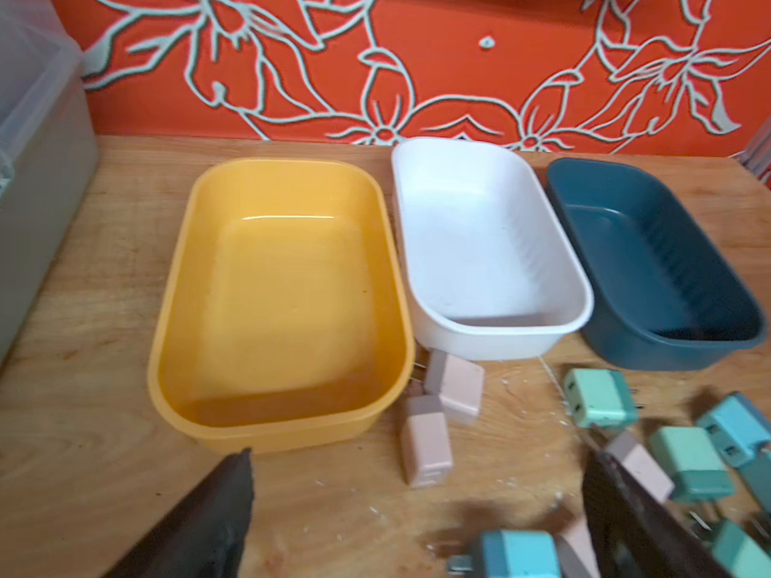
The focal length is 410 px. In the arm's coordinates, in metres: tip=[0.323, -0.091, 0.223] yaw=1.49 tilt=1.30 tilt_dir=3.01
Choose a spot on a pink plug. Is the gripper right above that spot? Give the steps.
Pink plug: at (426, 446)
Where the gripper would land: below the picture
Gap right in the picture ≈ 0.039 m
Gap up in the picture ≈ 0.076 m
Picture right, in the arm's axes = (cos(yaw), sin(yaw)) = (cos(1.49), sin(1.49)) = (0.081, 0.997)
Picture up, in the arm's axes = (-sin(yaw), cos(yaw)) = (-0.997, 0.081)
Move = gap right * picture right + gap up * picture up = 0.039 * (0.081, 0.997) + 0.076 * (-0.997, 0.081) = (-0.073, 0.045) m
New position = tip + move = (0.323, -0.091) + (-0.073, 0.045) = (0.250, -0.046) m
Length of the move = sqrt((-0.073)^2 + 0.045^2) = 0.086 m
Lined up (within 0.02 m)? 0.086 >= 0.02, so no
